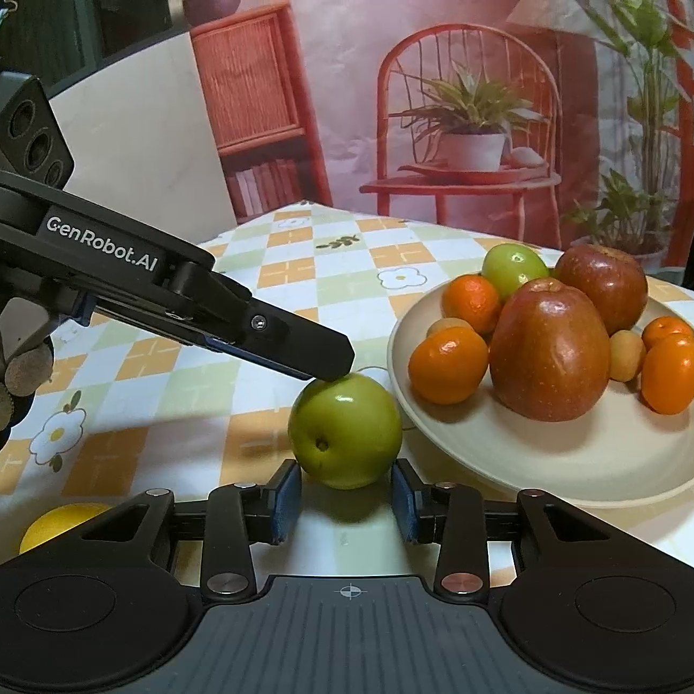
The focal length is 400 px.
<question>Which horizontal direction in the camera image points from the green apple at column 344, row 430 toward the large red apple at column 549, row 353: right or left?
A. left B. right</question>
<answer>B</answer>
<question>If the image were flipped so that left becomes right, which side of the large red apple at column 549, row 353 would the green apple at column 344, row 430 be on, left or right?
A. left B. right</question>
<answer>B</answer>
